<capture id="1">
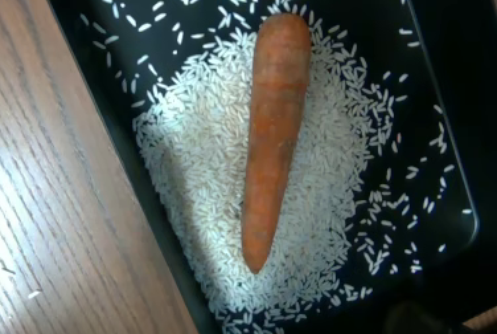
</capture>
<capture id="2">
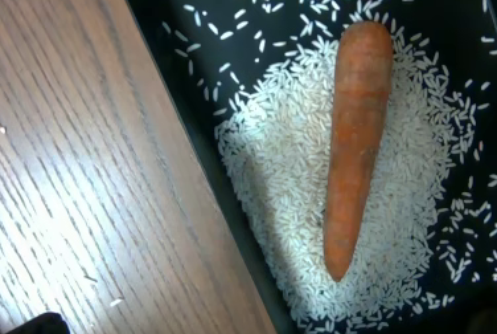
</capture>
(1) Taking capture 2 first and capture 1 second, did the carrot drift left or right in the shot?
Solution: left
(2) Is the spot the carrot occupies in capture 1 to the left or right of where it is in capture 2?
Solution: left
